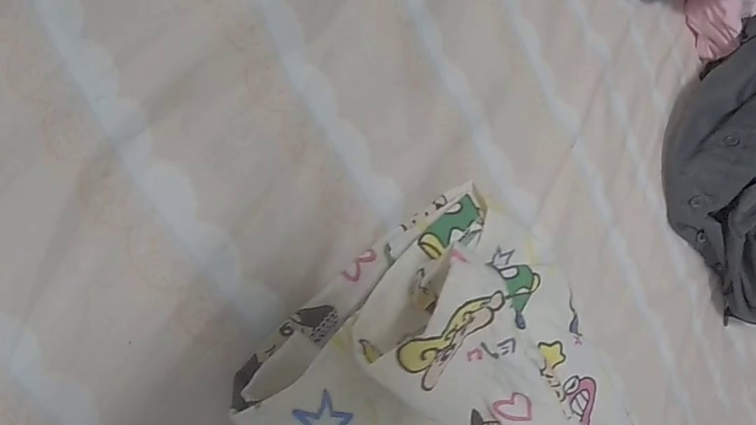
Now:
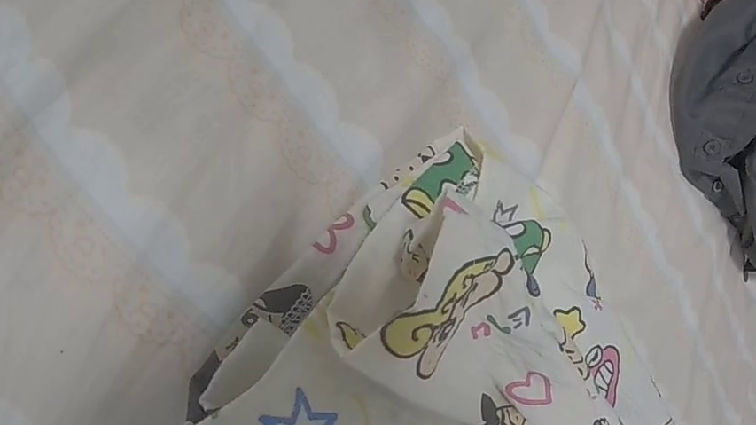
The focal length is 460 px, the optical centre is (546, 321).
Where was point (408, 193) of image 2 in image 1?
[422, 237]
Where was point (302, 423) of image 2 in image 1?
[325, 419]
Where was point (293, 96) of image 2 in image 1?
[334, 147]
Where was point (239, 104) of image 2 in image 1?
[290, 152]
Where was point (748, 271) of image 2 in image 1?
[728, 316]
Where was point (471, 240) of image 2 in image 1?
[471, 283]
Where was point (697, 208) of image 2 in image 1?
[681, 256]
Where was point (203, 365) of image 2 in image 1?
[245, 364]
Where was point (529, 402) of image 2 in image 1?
[512, 418]
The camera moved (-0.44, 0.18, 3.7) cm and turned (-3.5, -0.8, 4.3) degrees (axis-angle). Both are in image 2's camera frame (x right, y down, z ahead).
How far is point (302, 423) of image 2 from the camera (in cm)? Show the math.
Match in image 1: (325, 419)
Lens distortion: too large to triangulate
Estimated depth ≈ 13.0 cm
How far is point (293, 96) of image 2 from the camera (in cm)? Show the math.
Match in image 1: (334, 147)
Lens distortion: too large to triangulate
Estimated depth ≈ 14.8 cm
